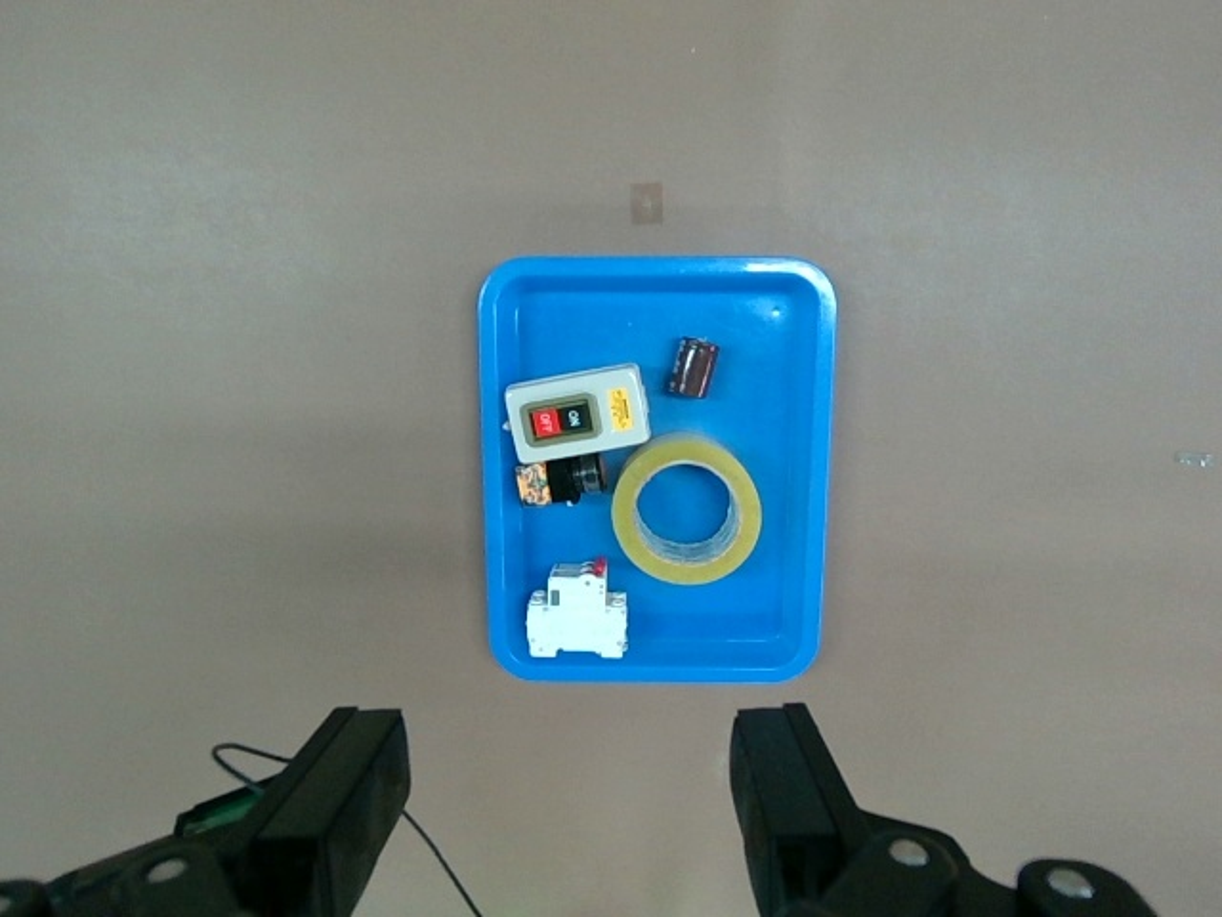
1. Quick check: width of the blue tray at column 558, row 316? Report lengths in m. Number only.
0.262
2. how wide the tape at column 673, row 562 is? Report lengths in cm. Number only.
11.0
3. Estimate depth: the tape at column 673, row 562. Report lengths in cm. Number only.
56.2
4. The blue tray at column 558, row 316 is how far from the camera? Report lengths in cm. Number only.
57.4
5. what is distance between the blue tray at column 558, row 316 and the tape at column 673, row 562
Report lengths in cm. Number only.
20.9
